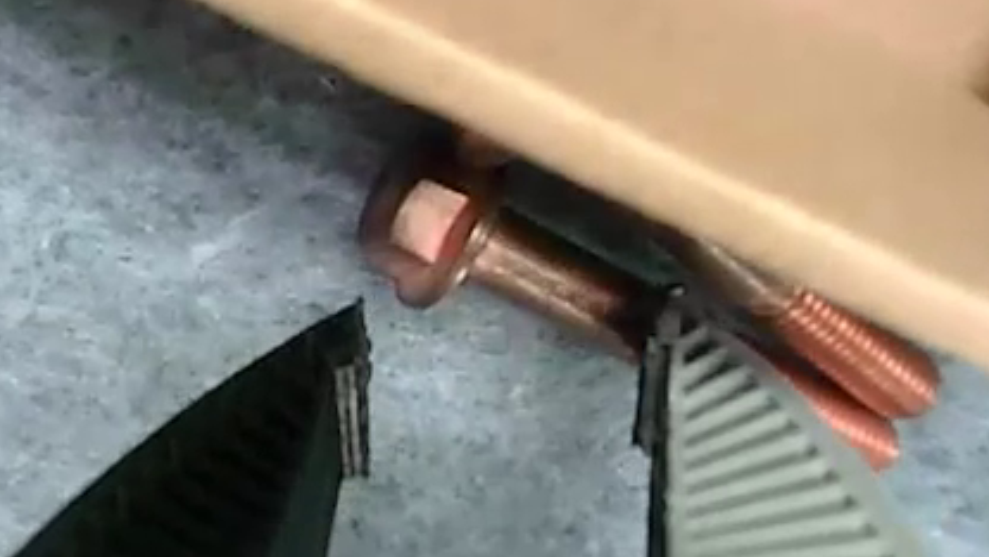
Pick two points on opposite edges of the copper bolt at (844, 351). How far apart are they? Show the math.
Actual size ≈ 2.7 cm
Opposite edges: (714, 282), (932, 399)
Size in pixels = sqrt((932 - 714)^2 + (399 - 282)^2) = 247 px
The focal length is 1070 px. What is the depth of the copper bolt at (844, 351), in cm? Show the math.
Depth = focal length * actual size / size in pixels = 1070 * 2.7 / 247 = 11.7 cm
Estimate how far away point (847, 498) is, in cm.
9.1
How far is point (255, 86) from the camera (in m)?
0.104
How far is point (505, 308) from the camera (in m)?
0.115
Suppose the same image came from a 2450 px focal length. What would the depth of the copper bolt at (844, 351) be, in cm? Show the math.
Depth = focal length * actual size / size in pixels = 2450 * 2.7 / 247 = 26.8 cm
